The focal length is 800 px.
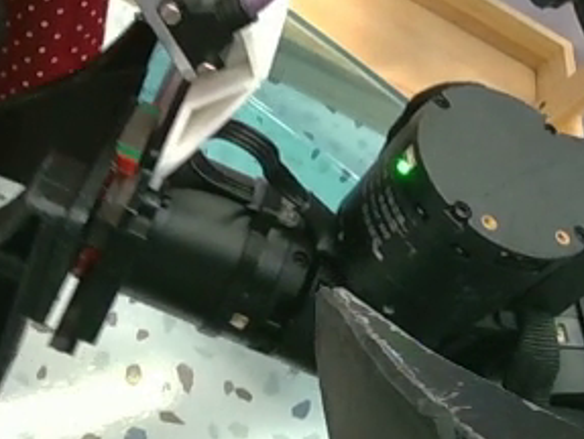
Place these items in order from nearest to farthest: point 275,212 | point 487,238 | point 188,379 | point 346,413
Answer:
point 346,413, point 487,238, point 275,212, point 188,379

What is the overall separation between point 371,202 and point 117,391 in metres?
0.346

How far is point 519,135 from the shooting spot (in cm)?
23.2

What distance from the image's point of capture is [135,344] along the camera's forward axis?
55.0cm

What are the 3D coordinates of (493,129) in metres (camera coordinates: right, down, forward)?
(0.055, -0.026, 0.230)

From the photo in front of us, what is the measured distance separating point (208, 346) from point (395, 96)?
0.280 meters

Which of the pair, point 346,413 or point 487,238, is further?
point 487,238

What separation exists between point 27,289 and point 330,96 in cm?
56.0

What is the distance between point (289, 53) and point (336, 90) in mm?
59

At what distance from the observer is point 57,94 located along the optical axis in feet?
0.968

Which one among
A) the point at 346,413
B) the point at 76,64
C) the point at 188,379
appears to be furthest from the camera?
the point at 188,379

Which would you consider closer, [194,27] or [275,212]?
[194,27]

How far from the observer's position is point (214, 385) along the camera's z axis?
22.41 inches

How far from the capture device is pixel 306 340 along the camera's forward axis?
10.44 inches

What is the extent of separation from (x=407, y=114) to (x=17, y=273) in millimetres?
124

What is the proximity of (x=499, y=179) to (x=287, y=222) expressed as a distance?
0.072 m

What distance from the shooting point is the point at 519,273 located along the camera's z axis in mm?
218

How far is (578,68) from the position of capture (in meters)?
0.961

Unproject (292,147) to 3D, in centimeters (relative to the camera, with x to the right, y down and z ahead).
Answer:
(-0.1, -6.5, 72.0)

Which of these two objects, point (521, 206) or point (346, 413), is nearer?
point (346, 413)

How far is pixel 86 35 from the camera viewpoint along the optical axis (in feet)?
1.563

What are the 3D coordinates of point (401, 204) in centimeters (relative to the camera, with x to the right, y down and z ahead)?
(2.9, -0.4, 22.1)

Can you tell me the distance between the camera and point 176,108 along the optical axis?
231 mm
